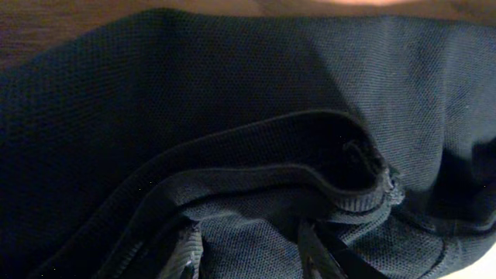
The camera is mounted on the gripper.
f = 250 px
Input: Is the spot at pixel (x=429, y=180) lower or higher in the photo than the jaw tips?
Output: The spot at pixel (x=429, y=180) is higher in the photo.
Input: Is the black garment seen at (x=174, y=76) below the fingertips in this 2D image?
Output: No.
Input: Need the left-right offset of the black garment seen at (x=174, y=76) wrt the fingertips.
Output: To be in line with the black garment, the fingertips should slide 2.0 cm left.
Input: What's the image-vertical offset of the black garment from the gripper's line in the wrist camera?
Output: The up/down move of the end effector in its own frame that lines it up with the black garment is 5.7 cm up.
